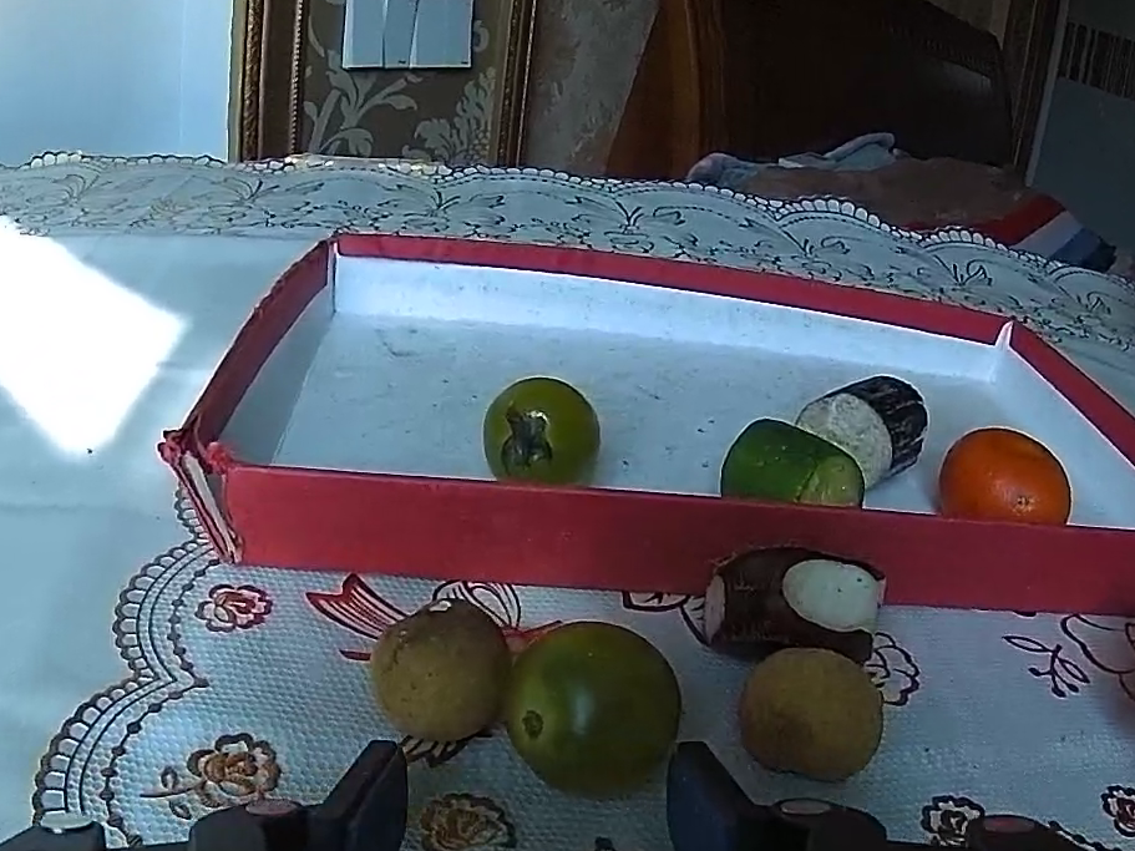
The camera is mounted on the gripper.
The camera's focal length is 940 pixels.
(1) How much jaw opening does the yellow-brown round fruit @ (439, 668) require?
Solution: 2.7 centimetres
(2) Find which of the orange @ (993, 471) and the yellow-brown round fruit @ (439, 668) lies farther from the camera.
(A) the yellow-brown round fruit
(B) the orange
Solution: B
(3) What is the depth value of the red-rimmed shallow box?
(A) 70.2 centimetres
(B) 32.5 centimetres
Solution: B
